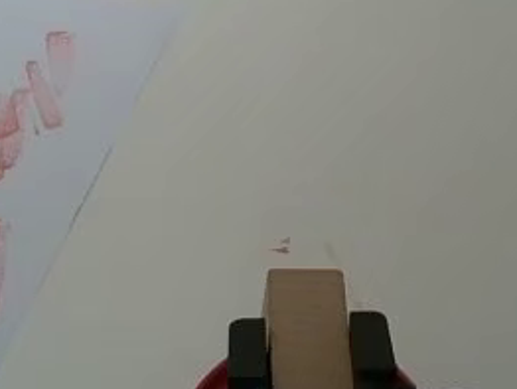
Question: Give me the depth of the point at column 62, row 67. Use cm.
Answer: approx. 30.0 centimeters

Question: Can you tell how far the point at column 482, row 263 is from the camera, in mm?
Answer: approx. 239 millimeters

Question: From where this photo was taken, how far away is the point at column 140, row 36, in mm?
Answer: approx. 312 millimeters

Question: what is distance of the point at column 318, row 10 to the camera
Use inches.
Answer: approx. 12.6 inches

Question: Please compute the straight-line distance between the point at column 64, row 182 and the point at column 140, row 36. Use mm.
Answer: approx. 79 millimeters

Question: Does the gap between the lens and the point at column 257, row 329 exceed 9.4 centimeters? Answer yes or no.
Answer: yes

